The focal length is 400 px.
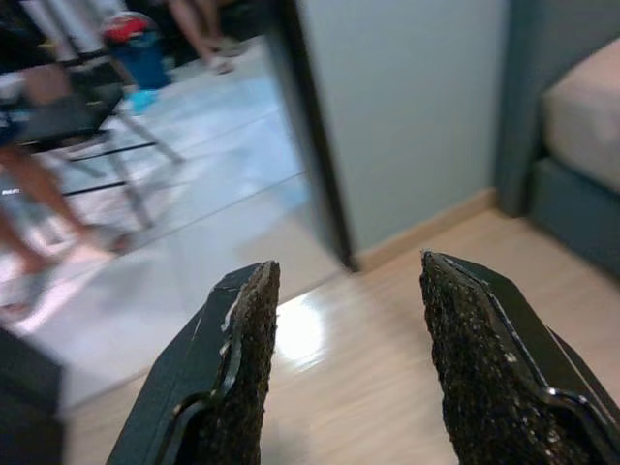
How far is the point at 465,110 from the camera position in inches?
33.42

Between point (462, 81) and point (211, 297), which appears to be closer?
point (211, 297)

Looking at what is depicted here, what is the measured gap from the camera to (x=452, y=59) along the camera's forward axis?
77.9 cm

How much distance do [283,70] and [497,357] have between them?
721 mm

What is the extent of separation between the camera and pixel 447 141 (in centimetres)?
87.3

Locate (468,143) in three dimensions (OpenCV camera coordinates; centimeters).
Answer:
(35.8, -20.3, 90.5)

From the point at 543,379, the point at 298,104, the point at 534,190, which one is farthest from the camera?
the point at 534,190

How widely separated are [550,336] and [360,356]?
0.815 metres

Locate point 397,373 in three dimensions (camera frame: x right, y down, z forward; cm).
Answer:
(17.2, 28.5, 79.7)

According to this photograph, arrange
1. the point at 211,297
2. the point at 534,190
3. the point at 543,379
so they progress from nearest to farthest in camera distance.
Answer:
1. the point at 543,379
2. the point at 211,297
3. the point at 534,190

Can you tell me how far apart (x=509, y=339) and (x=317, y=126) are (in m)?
0.722

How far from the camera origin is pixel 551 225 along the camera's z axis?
0.905 m

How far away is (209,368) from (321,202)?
2.750 ft

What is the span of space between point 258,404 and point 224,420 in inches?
0.79

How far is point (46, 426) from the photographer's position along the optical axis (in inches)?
34.03

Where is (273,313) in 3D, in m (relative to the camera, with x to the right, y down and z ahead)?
(-0.010, 0.021, 0.101)

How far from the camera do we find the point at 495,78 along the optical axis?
839 millimetres

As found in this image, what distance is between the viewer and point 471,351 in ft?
0.244

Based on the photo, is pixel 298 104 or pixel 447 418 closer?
pixel 447 418

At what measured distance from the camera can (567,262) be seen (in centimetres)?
88.4

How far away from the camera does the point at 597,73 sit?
72.8cm

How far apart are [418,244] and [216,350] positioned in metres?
0.981

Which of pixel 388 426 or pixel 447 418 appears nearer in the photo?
pixel 447 418
